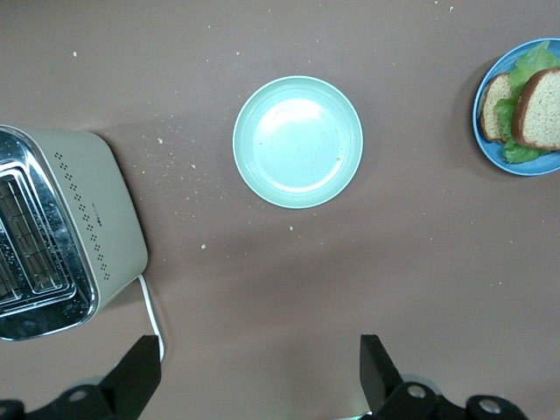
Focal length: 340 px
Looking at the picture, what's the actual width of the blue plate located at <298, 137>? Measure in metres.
Around 0.199 metres, I'd say.
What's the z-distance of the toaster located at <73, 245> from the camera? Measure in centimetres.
I'd say 38.8 centimetres.
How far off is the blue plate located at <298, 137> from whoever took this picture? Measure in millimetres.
Somewhere near 532 millimetres.
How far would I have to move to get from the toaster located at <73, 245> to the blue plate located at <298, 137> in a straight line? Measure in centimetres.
Looks like 34.1 centimetres.
